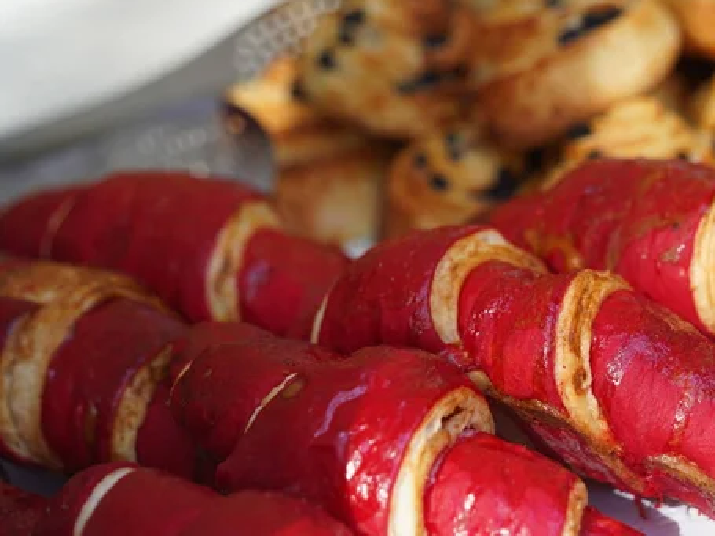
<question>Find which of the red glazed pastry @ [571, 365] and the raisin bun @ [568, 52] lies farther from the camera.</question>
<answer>The raisin bun, by depth.</answer>
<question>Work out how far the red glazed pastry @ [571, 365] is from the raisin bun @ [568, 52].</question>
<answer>Approximately 21.4 cm.</answer>
